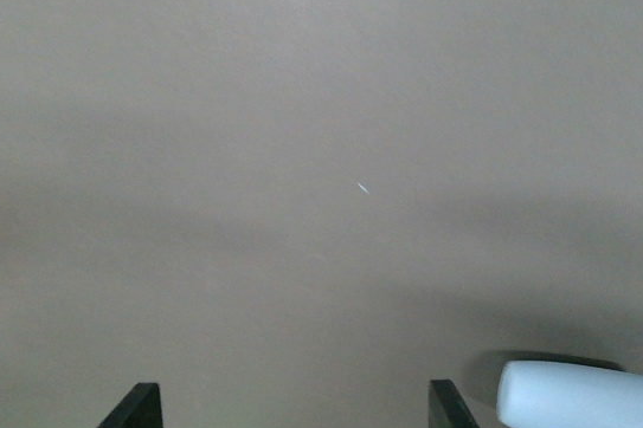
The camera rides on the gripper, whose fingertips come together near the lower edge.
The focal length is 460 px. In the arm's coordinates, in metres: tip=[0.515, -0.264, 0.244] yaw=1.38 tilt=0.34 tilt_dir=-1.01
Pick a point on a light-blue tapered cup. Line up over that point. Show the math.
Light-blue tapered cup: pixel (586, 410)
Spot straight below the gripper: (386, 220)
Error right in the picture ≈ 0.163 m
Error up in the picture ≈ -0.127 m
Picture right, in the arm's axes = (cos(yaw), sin(yaw)) = (cos(1.38), sin(1.38)) = (0.190, 0.982)
Picture up, in the arm's axes = (-sin(yaw), cos(yaw)) = (-0.982, 0.190)
Move = error right × picture right + error up × picture up = 0.163 × (0.190, 0.982) + (-0.127) × (-0.982, 0.190) = (0.156, 0.136) m
Goal = tip + move = (0.515, -0.264) + (0.156, 0.136) = (0.671, -0.128) m
Length of the move = √(0.156² + 0.136²) = 0.207 m
Already lined up (within 0.02 m)? 0.207 ≥ 0.02, so no
